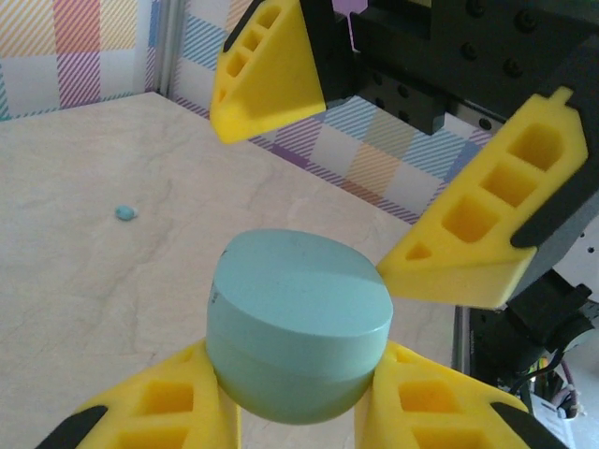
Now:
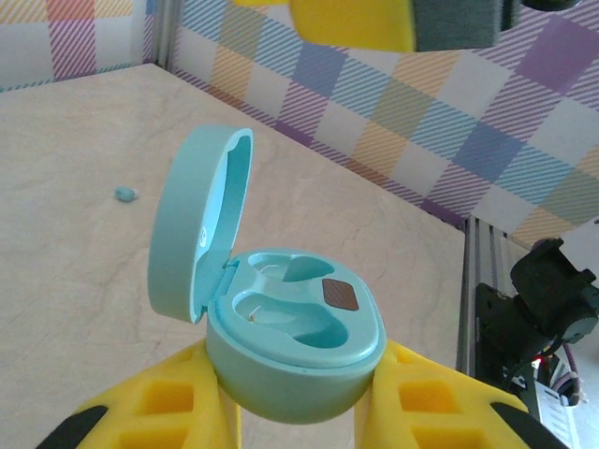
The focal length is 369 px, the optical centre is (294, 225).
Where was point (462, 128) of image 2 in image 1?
[452, 148]
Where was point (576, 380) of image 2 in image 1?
[573, 392]
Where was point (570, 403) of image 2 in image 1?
[568, 416]
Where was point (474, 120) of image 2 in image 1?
[462, 140]
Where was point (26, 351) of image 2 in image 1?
[25, 361]
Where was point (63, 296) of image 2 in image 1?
[62, 309]
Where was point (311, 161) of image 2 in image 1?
[306, 181]
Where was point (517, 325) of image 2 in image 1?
[509, 336]
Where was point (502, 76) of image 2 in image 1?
hidden
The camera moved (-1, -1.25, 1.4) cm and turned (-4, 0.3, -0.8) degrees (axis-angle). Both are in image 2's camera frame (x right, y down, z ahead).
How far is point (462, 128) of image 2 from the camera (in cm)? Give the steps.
Match in image 1: (452, 148)
Lens distortion: small
Without the rotation = (452, 148) rotated by (4, -0.3, 0.8) degrees = (454, 123)
Parallax in x = 454 - 462 = -8 px, too small to triangulate
Depth by eye ≈ 65.7 cm
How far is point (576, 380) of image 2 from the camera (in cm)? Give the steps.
Match in image 1: (573, 392)
Lens distortion: small
Without the rotation = (573, 392) rotated by (4, -0.3, 0.8) degrees = (560, 365)
Parallax in x = 560 - 576 = -16 px
Pixels from centre = 560 - 294 = 266 px
Depth = (focal length · move right - pixels from centre · move ahead) / parallax = (369 · (-1) - 266 · 1.4) / (-16) = (-369 - 372.4) / (-16) = -741.4 / (-16) = 46.3 cm
